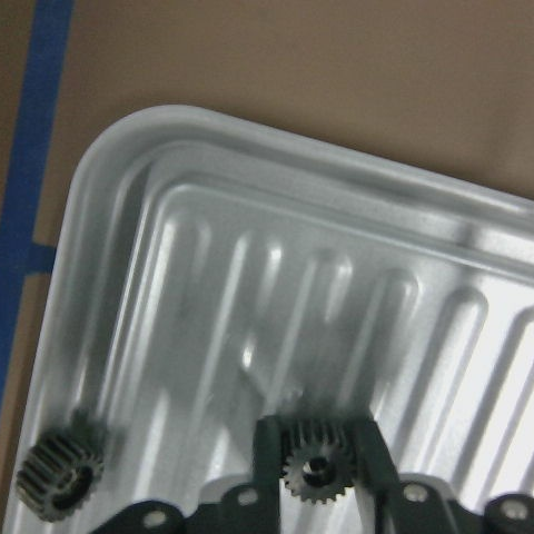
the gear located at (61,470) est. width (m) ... 0.020
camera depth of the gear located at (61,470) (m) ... 0.141
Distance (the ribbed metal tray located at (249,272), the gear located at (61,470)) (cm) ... 7.5
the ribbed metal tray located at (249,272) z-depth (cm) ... 14.6
